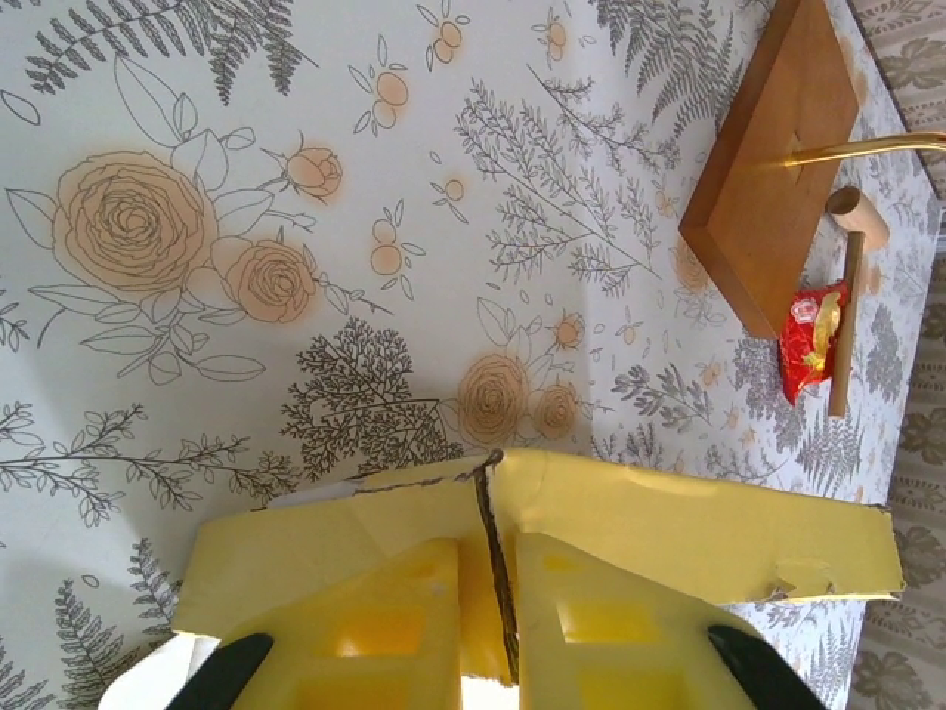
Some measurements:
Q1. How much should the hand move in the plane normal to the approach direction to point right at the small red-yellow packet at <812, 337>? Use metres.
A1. right by 0.237m, then down by 0.096m

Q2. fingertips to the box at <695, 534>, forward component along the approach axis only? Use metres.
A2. 0.026m

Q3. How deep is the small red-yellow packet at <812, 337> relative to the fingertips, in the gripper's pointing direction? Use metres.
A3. 0.307m

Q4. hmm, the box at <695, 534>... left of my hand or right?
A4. right

